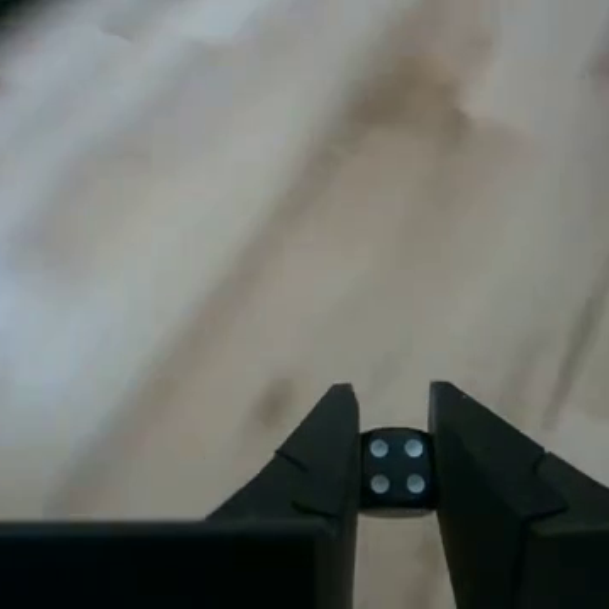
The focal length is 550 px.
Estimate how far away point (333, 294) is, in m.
0.207
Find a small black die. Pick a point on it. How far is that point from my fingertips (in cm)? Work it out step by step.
Where the fingertips would meet: pixel (396, 404), depth ≈ 11.0 cm
Small black die: pixel (396, 469), depth ≈ 9.2 cm
Forward = object depth - fingertip depth = 9.2 - 11.0 = -1.8 cm
Right of the fingertips ≈ -0.2 cm
Down from the fingertips ≈ 0.8 cm
Total distance = √(forward² + right² + down²) = √((-1.8)² + (-0.2)² + 0.8²) = 2.0 cm
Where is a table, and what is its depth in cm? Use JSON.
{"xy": [138, 253], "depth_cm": 22.7}
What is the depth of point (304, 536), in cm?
3.7
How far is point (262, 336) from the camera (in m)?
0.201
